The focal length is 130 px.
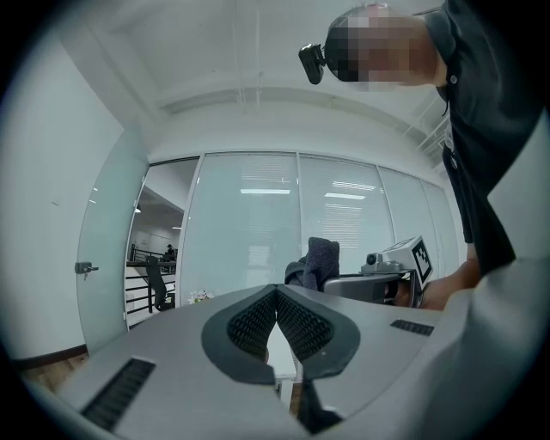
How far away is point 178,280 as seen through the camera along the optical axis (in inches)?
37.71

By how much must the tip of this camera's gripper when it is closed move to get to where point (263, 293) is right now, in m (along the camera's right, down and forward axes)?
(-0.016, 0.001, -0.020)

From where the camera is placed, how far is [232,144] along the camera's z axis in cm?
134.7

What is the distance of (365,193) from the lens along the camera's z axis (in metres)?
1.23

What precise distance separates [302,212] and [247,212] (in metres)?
0.49

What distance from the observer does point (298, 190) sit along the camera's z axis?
3.981 ft

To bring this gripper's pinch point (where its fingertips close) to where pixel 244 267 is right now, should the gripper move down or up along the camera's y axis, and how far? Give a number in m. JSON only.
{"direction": "down", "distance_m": 0.332}

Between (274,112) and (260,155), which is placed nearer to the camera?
(260,155)

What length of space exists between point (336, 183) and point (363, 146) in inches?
33.89

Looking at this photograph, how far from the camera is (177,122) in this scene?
1.48m

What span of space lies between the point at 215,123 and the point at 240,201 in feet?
4.29

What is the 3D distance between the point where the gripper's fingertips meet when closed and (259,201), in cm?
110.3

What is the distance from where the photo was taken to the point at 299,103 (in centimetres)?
158.7

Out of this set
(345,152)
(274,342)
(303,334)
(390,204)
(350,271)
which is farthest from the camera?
(345,152)

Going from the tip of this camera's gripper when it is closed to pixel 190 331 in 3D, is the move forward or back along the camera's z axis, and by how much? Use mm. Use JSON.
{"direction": "back", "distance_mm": 67}

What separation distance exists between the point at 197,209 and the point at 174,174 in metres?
1.01

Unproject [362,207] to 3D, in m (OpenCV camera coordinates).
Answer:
(0.906, -0.145, 1.183)

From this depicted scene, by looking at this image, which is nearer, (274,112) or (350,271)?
(350,271)

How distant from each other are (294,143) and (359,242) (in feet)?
4.23

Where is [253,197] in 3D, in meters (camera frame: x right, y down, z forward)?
(-0.197, -0.228, 1.189)

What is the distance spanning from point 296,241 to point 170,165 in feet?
6.01

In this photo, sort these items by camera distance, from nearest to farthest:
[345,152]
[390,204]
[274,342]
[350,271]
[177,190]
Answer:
[274,342], [350,271], [390,204], [345,152], [177,190]

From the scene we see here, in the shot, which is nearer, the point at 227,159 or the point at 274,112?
the point at 227,159

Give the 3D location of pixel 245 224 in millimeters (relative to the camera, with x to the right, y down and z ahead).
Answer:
(-254, 28, 1123)

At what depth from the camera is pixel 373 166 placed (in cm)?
133.4

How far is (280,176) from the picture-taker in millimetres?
1250

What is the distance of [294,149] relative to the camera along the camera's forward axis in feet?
4.38
